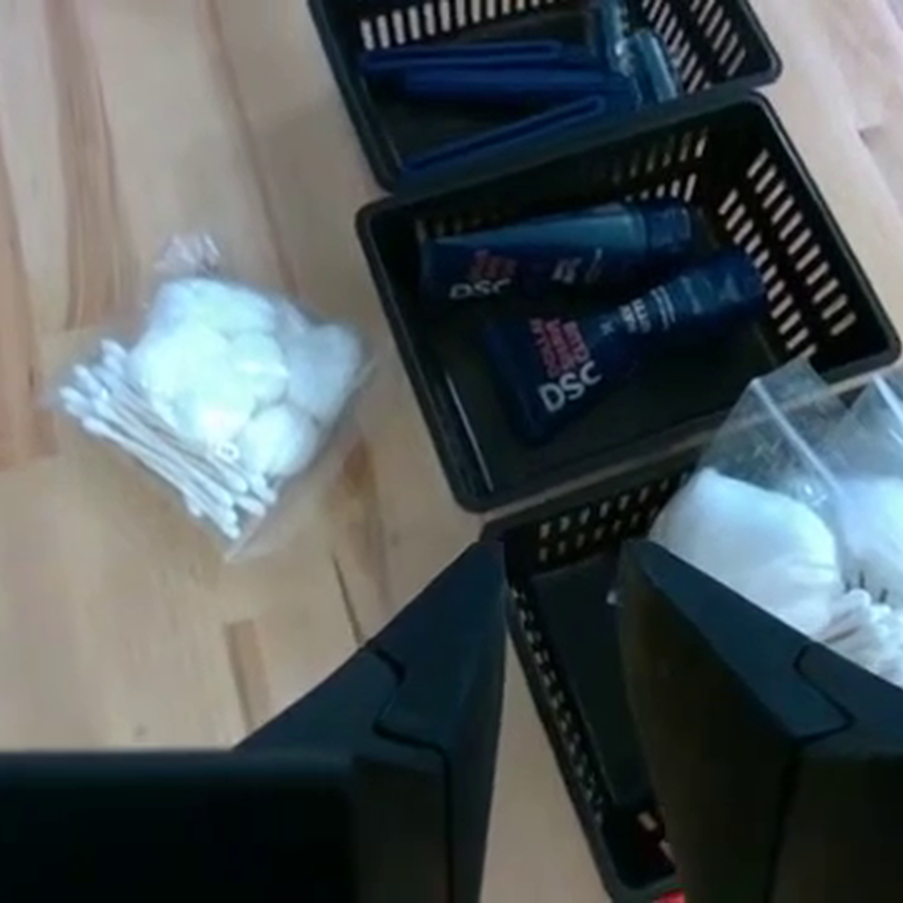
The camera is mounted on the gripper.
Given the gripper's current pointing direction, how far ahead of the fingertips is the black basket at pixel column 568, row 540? 15.7 cm
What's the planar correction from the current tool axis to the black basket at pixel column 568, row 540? 1.3 cm right, then 7.2 cm down
